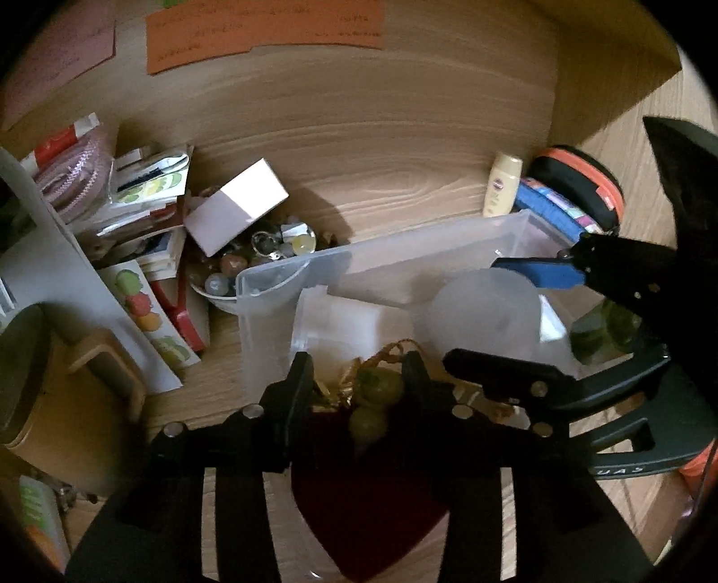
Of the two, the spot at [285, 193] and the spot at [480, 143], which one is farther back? The spot at [480, 143] is the more distant one.
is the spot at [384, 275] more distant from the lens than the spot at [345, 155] no
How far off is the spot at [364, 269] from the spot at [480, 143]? Somewhere around 25.7cm.
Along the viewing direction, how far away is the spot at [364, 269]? Somewhere near 19.3cm.
